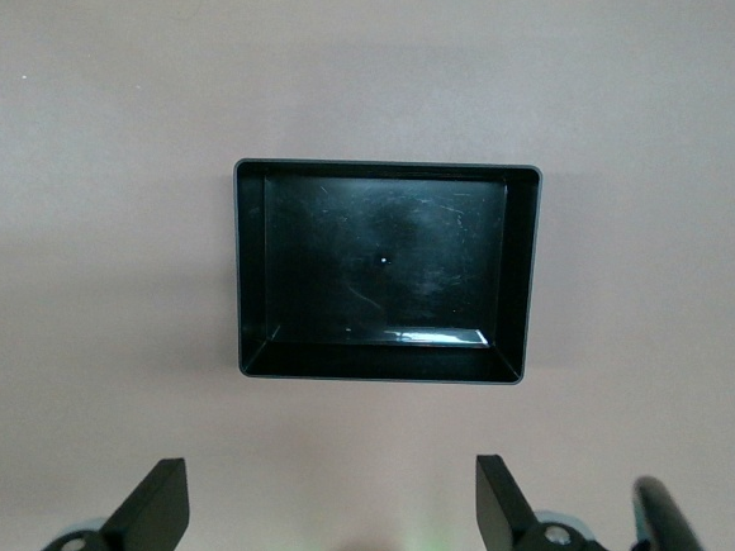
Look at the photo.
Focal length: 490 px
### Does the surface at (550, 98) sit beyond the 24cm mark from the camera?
Yes.

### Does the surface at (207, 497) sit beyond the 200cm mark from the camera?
No.

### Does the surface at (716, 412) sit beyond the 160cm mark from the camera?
No.

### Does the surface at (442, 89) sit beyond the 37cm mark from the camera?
Yes.

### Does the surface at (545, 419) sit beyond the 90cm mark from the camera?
No.

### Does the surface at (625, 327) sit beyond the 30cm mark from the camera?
Yes.

